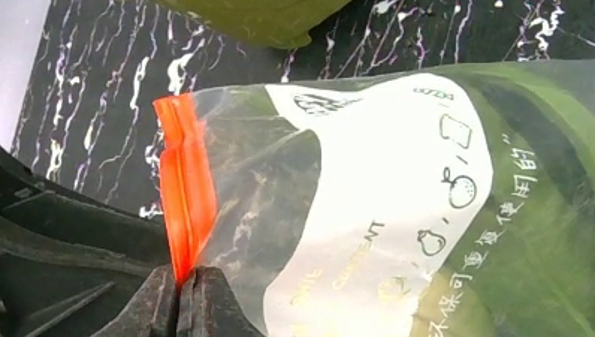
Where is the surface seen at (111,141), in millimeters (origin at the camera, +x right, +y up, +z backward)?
(-185, 27, -630)

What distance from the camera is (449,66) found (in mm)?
441

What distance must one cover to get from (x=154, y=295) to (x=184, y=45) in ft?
1.64

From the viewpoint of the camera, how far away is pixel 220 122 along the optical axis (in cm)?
16.9

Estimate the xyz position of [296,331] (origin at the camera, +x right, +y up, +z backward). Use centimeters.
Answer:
(0.0, -4.2, -16.6)

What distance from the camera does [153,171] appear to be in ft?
1.92

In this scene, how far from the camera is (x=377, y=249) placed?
0.583 feet

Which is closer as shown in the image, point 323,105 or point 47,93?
point 323,105

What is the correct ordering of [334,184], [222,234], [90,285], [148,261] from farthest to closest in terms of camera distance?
[148,261] → [90,285] → [334,184] → [222,234]

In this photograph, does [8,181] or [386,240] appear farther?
[8,181]

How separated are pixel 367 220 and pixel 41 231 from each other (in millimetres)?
167

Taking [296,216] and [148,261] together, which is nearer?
[296,216]

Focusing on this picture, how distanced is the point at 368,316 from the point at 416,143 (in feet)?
0.17

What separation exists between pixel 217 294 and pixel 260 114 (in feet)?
0.22

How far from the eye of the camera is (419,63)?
454 mm

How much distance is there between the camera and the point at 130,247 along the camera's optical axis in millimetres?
287

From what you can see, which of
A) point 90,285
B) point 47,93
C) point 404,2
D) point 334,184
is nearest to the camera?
point 334,184

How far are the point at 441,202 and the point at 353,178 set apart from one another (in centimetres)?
2.8

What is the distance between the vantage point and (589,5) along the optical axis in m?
0.40

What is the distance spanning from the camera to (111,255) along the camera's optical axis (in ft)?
0.88

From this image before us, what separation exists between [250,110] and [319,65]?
0.33 meters

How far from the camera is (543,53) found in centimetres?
40.8

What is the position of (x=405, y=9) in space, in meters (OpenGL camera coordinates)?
(0.074, 0.110, -0.470)
